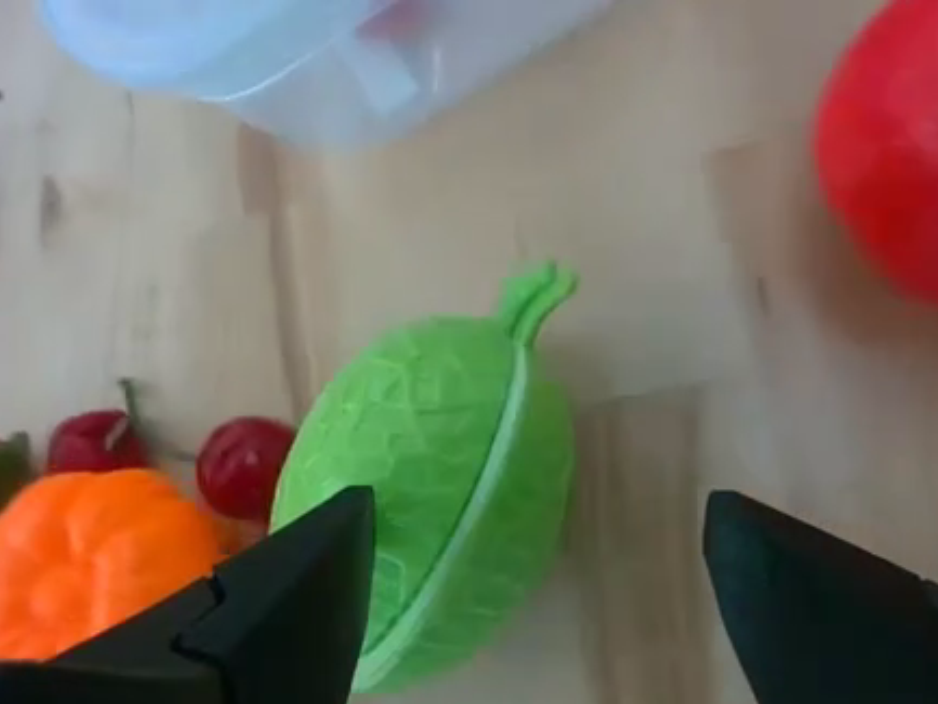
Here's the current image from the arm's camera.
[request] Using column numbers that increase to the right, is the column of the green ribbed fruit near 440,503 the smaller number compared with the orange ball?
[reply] no
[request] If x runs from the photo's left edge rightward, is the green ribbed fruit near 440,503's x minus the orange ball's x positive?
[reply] yes
